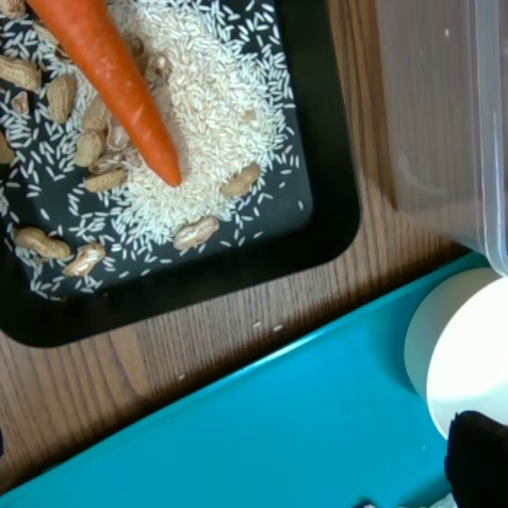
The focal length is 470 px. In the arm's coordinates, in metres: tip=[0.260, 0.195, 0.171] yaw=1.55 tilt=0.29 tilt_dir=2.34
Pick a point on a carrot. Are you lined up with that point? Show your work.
Carrot: pixel (122, 92)
Spot straight below the gripper: (158, 244)
Offset right in the picture ≈ -0.018 m
Offset up in the picture ≈ 0.077 m
Picture right, in the arm's axes = (cos(yaw), sin(yaw)) = (cos(1.55), sin(1.55)) = (0.021, 1.000)
Picture up, in the arm's axes = (-sin(yaw), cos(yaw)) = (-1.000, 0.021)
Move = offset right × picture right + offset up × picture up = -0.018 × (0.021, 1.000) + 0.077 × (-1.000, 0.021) = (-0.077, -0.016) m
Goal = tip + move = (0.260, 0.195) + (-0.077, -0.016) = (0.183, 0.179) m
Length of the move = √((-0.077)² + (-0.016)²) = 0.079 m
Lined up (within 0.02 m)? 0.079 ≥ 0.02, so no
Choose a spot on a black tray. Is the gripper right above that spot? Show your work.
Black tray: pixel (44, 324)
Spot straight below the gripper: (158, 244)
Offset right in the picture ≈ -0.061 m
Offset up in the picture ≈ -0.037 m
Picture right, in the arm's axes = (cos(yaw), sin(yaw)) = (cos(1.55), sin(1.55)) = (0.021, 1.000)
Picture up, in the arm's axes = (-sin(yaw), cos(yaw)) = (-1.000, 0.021)
Move = offset right × picture right + offset up × picture up = -0.061 × (0.021, 1.000) + (-0.037) × (-1.000, 0.021) = (0.036, -0.062) m
Goal = tip + move = (0.260, 0.195) + (0.036, -0.062) = (0.296, 0.133) m
Length of the move = √(0.036² + (-0.062)²) = 0.072 m
Lined up (within 0.02 m)? 0.072 ≥ 0.02, so no
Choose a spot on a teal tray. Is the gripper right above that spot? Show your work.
Teal tray: pixel (305, 437)
Spot straight below the gripper: (158, 244)
Offset right in the picture ≈ 0.094 m
Offset up in the picture ≈ -0.135 m
Picture right, in the arm's axes = (cos(yaw), sin(yaw)) = (cos(1.55), sin(1.55)) = (0.021, 1.000)
Picture up, in the arm's axes = (-sin(yaw), cos(yaw)) = (-1.000, 0.021)
Move = offset right × picture right + offset up × picture up = 0.094 × (0.021, 1.000) + (-0.135) × (-1.000, 0.021) = (0.137, 0.091) m
Goal = tip + move = (0.260, 0.195) + (0.137, 0.091) = (0.397, 0.286) m
Length of the move = √(0.137² + 0.091²) = 0.164 m
Lined up (within 0.02 m)? 0.164 ≥ 0.02, so no
